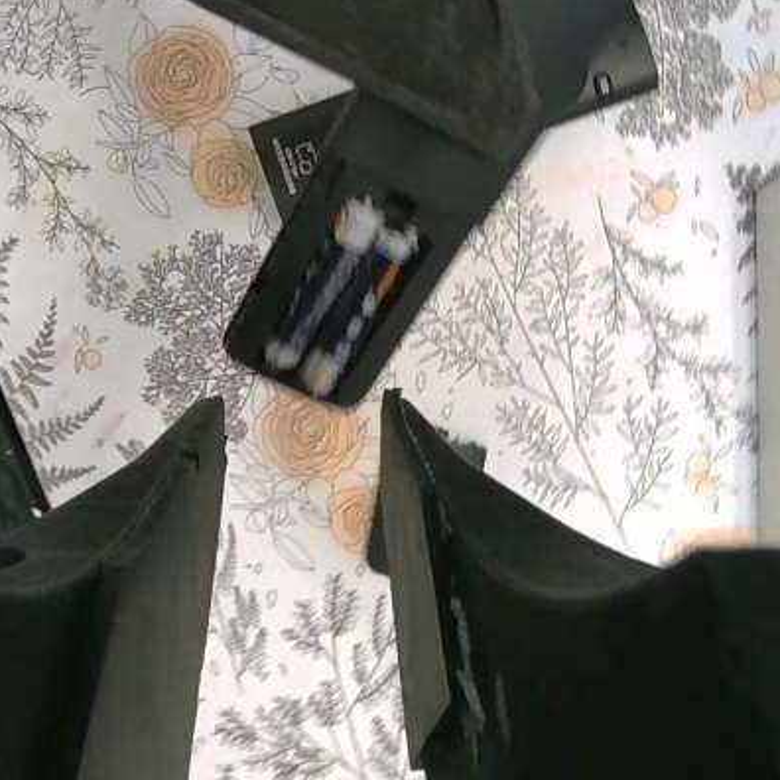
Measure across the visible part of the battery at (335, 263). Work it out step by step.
Real size ≈ 4.4 cm
Endpoints: (275, 368), (371, 203)
Apparent size = √((371 - 275)² + (368 - 203)²) = 191 px
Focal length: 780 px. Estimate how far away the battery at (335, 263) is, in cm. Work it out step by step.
Distance from the camera = focal length × real size / apparent size = 780 × 4.4 / 191 = 18.0 cm
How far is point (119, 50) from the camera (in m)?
0.301
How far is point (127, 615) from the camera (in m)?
0.072
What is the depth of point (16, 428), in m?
0.311
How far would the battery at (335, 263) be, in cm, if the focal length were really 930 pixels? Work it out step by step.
Distance from the camera = focal length × real size / apparent size = 930 × 4.4 / 191 = 21.4 cm
